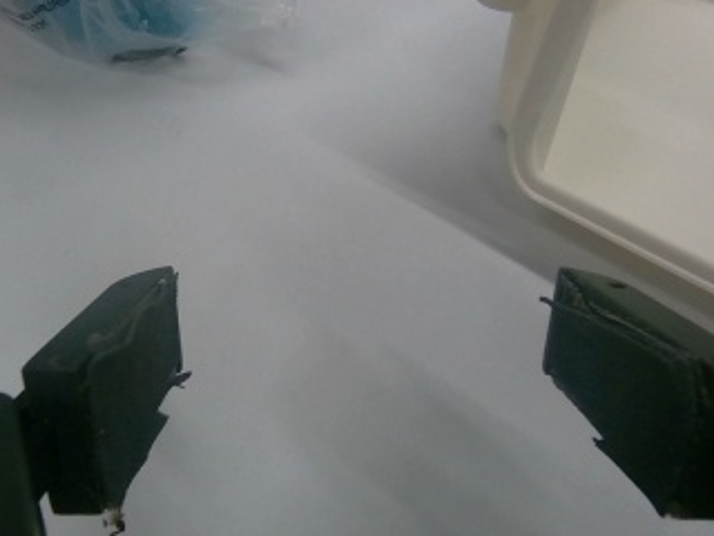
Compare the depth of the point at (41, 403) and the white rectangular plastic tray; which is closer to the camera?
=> the point at (41, 403)
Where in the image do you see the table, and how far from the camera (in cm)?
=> (295, 224), 17 centimeters
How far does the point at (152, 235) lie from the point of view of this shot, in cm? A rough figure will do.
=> 16 centimeters
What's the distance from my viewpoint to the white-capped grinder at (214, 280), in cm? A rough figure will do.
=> white-capped grinder not visible
